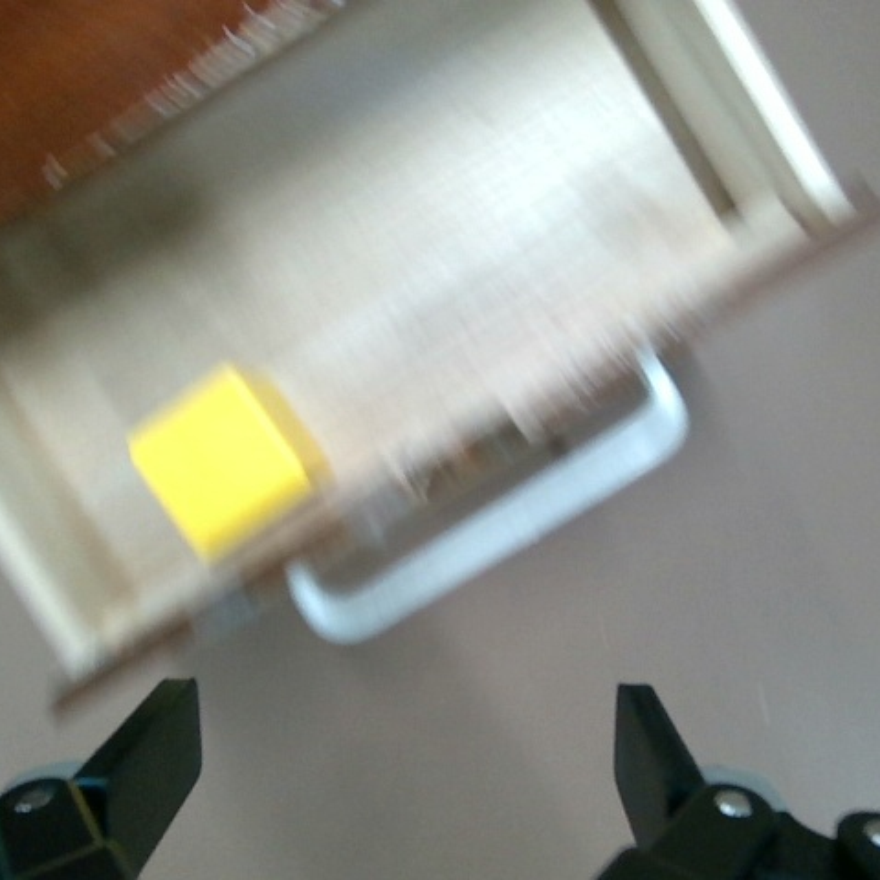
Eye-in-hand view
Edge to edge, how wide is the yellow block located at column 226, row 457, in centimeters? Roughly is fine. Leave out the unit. 6
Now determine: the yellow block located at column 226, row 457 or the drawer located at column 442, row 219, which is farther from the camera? drawer
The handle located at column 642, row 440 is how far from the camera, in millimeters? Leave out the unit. 379
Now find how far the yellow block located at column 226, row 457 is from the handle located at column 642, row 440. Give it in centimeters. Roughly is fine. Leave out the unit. 22
